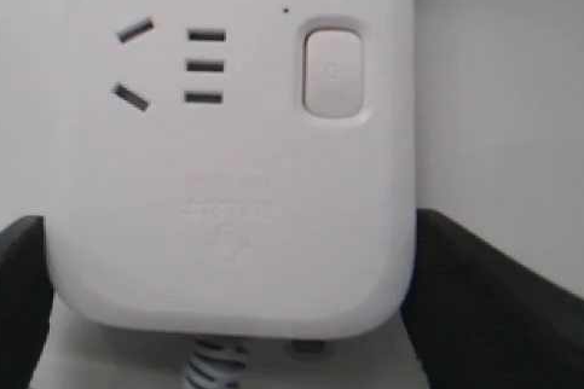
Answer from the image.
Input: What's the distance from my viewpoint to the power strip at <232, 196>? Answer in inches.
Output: About 4.3 inches from the camera.
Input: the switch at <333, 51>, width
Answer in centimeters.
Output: About 1.1 centimeters, judging by the image.
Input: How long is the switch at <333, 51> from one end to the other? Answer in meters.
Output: around 0.017 meters
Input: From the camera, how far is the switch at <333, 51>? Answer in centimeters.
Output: It's roughly 11.4 centimeters from the lens.
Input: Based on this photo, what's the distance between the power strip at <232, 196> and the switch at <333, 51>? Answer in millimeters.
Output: 34 millimeters or so.
